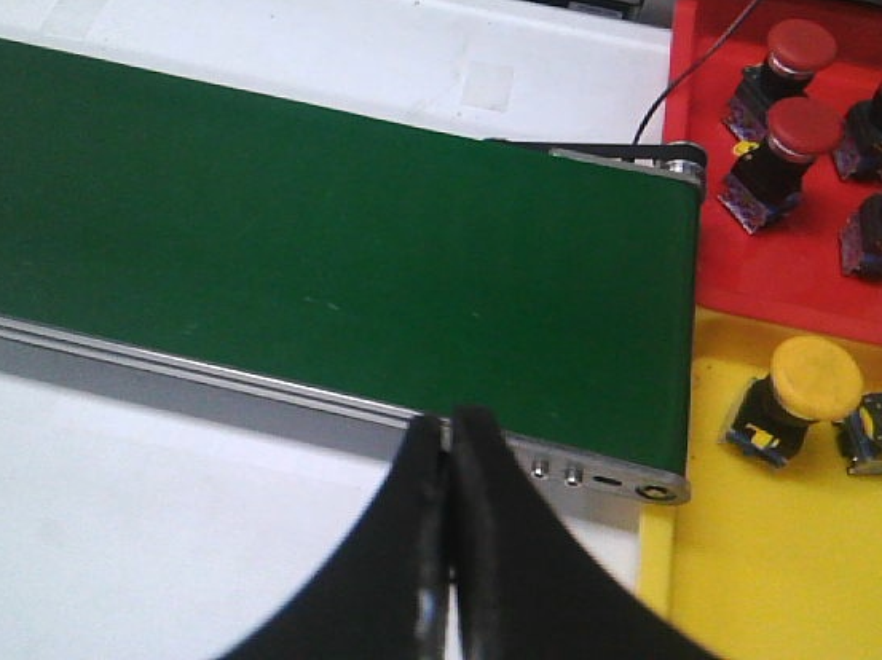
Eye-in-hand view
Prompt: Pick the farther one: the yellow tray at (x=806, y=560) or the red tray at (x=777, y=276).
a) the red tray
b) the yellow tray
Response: a

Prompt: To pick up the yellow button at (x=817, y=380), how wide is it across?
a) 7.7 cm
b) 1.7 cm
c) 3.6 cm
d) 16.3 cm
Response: c

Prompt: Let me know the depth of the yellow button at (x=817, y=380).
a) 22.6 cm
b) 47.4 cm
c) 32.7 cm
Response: c

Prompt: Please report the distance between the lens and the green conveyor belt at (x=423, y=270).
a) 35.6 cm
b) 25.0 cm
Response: a

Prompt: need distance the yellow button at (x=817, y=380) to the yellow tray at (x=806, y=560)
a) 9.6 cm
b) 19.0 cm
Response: a

